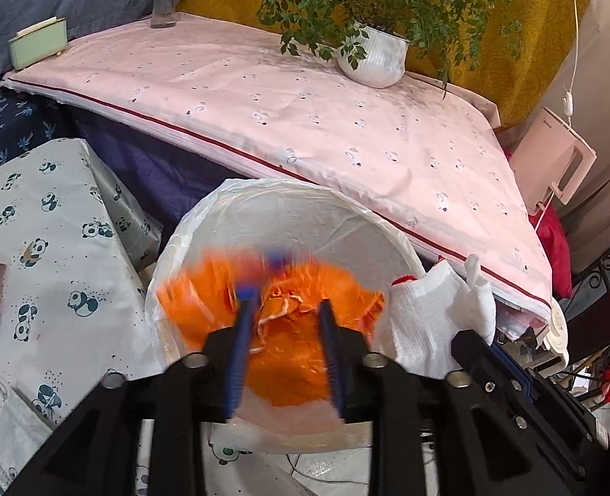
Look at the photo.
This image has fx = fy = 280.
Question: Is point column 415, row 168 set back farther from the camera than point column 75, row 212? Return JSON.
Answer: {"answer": true}

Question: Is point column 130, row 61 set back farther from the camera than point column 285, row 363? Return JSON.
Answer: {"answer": true}

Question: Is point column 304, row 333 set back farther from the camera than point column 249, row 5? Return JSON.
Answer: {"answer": false}

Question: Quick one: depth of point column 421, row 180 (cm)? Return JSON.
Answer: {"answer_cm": 33.2}

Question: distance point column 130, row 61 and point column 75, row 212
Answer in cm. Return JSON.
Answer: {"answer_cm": 42.6}

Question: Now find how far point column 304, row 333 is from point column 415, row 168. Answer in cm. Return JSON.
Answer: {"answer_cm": 31.5}

